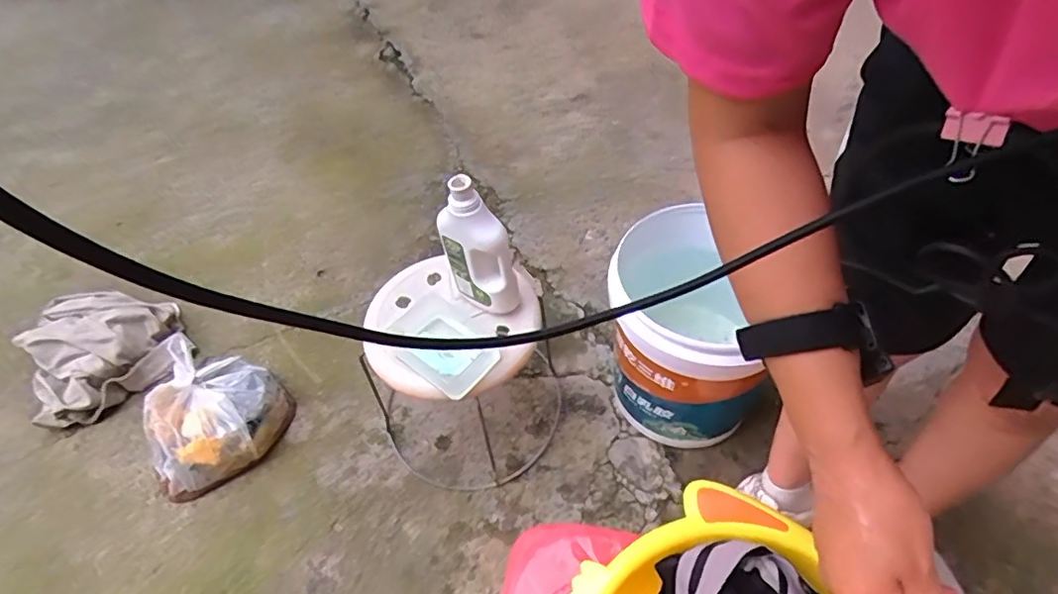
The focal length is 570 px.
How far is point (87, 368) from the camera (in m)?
1.188
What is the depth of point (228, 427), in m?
1.053
